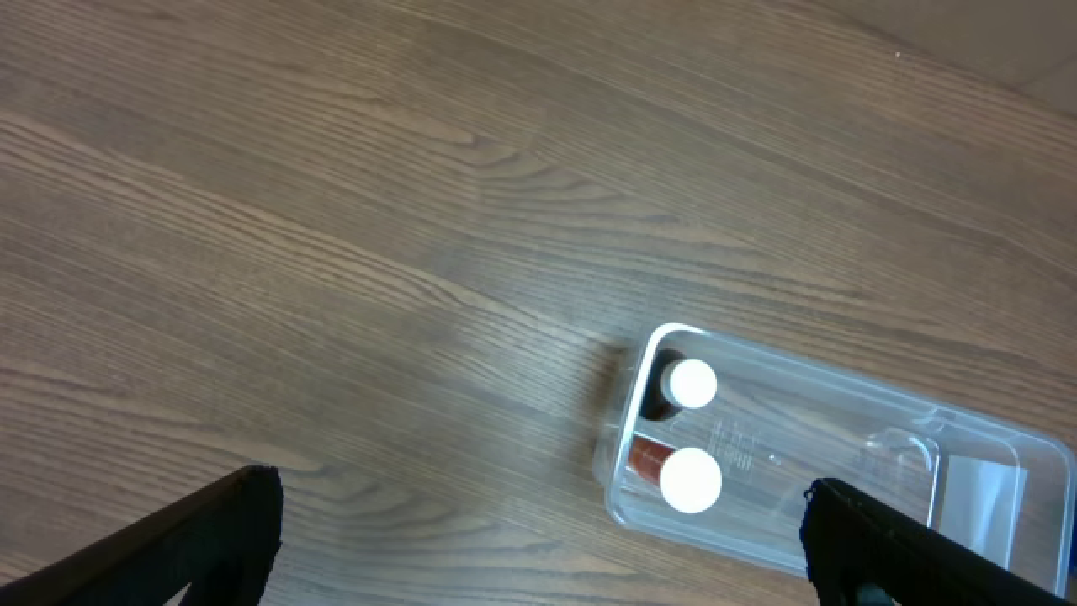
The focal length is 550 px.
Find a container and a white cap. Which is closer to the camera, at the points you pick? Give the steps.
Container: at (801, 421), depth ≈ 45.5 cm
White cap: at (690, 477), depth ≈ 29.5 cm
Depths: 29.5 < 45.5
Closer: white cap
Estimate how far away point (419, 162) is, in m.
0.442
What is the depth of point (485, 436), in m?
0.419
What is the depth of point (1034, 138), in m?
0.527
